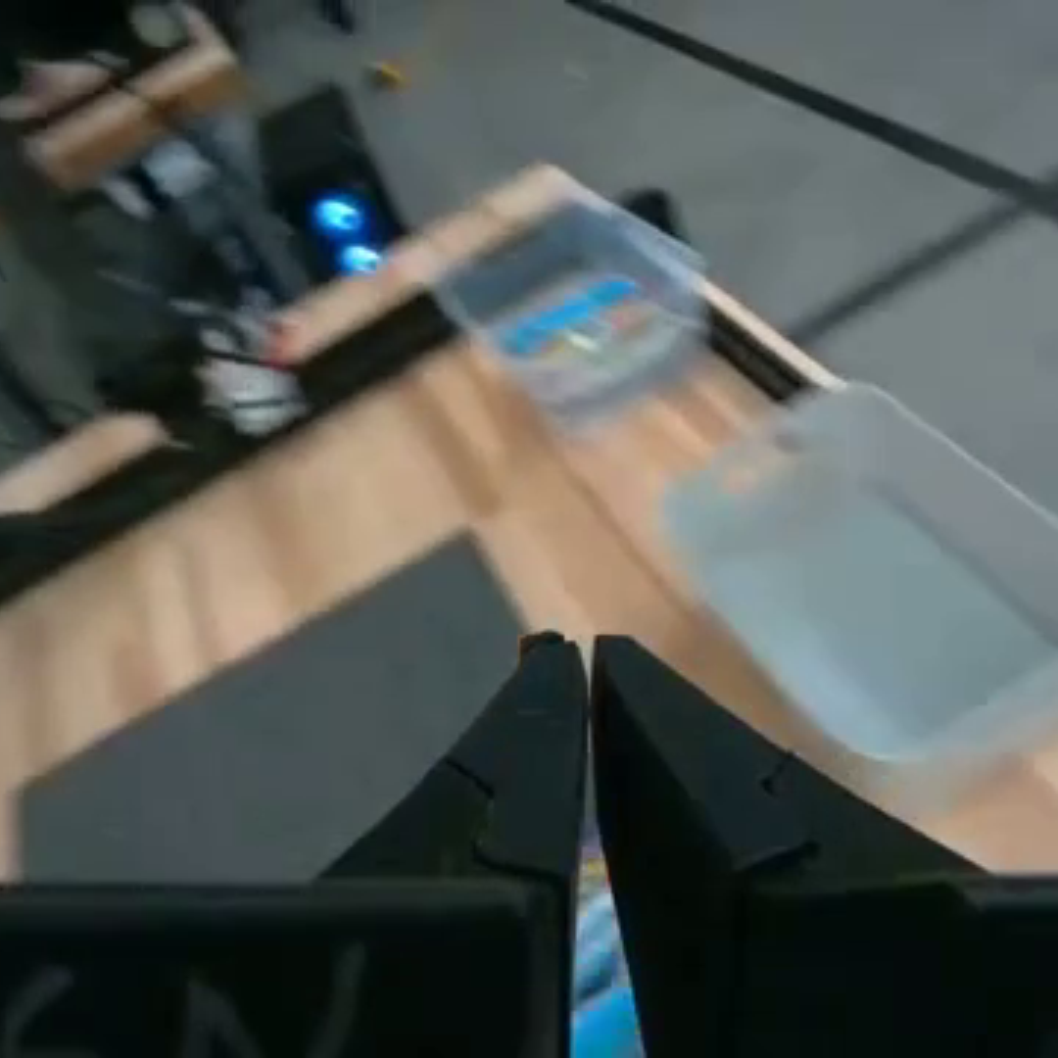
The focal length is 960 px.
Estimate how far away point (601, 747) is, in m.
0.094
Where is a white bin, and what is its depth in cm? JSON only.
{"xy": [918, 601], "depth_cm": 50.2}
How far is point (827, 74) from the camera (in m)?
2.545
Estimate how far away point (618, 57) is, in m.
3.048
